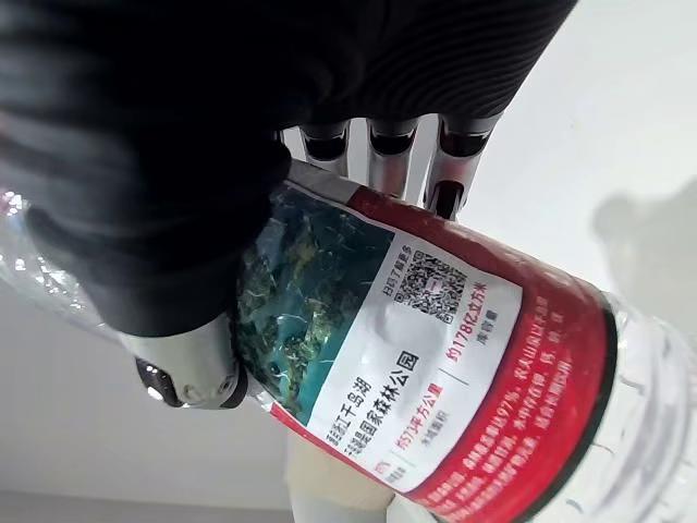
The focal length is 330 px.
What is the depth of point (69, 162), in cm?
4.2
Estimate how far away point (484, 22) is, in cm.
4.9
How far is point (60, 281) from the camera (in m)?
0.09
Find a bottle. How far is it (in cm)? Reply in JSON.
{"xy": [465, 373], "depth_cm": 6.8}
